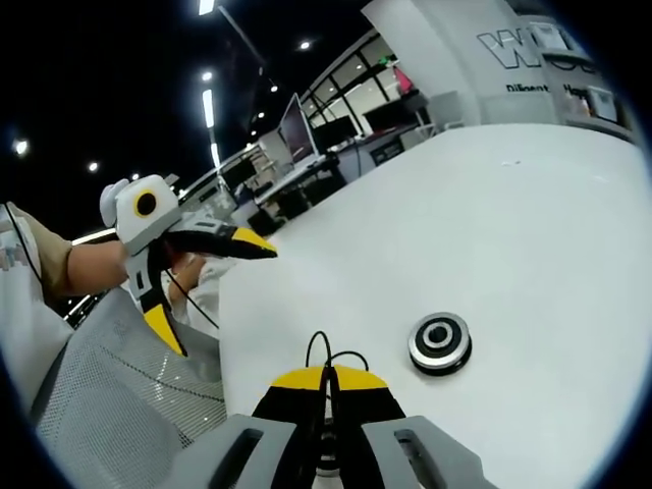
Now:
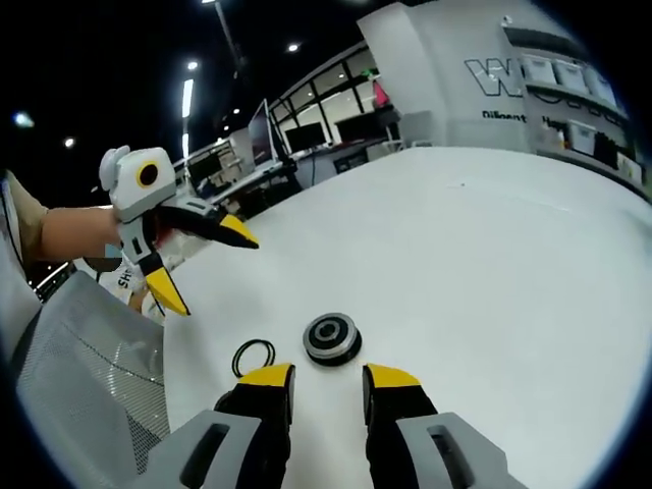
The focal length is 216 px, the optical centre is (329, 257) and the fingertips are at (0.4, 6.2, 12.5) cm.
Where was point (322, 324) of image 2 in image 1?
[431, 327]
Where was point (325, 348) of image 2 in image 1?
[434, 357]
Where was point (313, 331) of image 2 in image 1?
[420, 335]
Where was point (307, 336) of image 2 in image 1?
[413, 341]
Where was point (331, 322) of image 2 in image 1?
[437, 324]
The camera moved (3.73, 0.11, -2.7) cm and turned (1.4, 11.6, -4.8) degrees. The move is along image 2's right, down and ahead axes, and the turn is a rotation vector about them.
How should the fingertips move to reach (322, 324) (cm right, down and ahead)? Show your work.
Match in image 1: (431, 327)
Lens distortion: too large to triangulate
Depth ≈ 16.3 cm
Right of the camera = (x - centre x) * depth / focal length = (322 - 329) * 16.3 / 216 = -0.5 cm
Down from the camera = (y - centre y) * depth / focal length = (324 - 257) * 16.3 / 216 = 5.1 cm
Offset = (right, down, depth) - fingertips = (-0.5, 5.1, 16.3) - (0.4, 6.2, 12.5) = (-0.9, -1.1, 3.8) cm
Between the fingers? no
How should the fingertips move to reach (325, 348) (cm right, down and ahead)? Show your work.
Match in image 1: (434, 357)
Lens distortion: too large to triangulate
Depth ≈ 14.6 cm
Right of the camera ≈ -0.3 cm
Down from the camera ≈ 6.6 cm
Offset = (right, down, depth) - fingertips = (-0.3, 6.6, 14.6) - (0.4, 6.2, 12.5) = (-0.7, 0.4, 2.1) cm
Between the fingers? no
